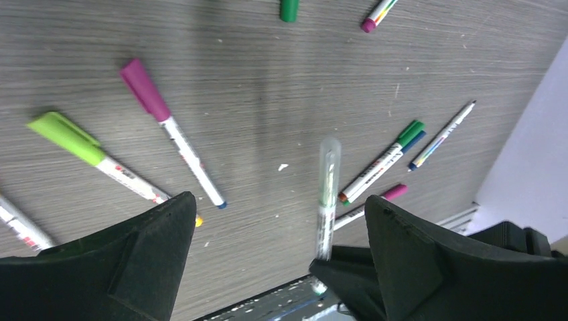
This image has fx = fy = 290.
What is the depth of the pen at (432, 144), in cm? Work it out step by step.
Actual size ≈ 14.0 cm
Edges: (408, 171), (475, 100)
Size in the image = √((475 - 408)² + (171 - 100)²) = 98 px
Depth = focal length × actual size / size in the image = 290 × 14.0 / 98 = 41.4 cm
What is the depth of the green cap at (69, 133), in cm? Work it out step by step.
Actual size ≈ 1.5 cm
Edges: (61, 147), (75, 125)
Size in the image = √((75 - 61)² + (147 - 125)²) = 26 px
Depth = focal length × actual size / size in the image = 290 × 1.5 / 26 = 16.7 cm
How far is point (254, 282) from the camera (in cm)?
35.7
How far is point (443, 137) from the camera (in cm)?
40.3
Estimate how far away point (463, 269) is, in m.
0.07
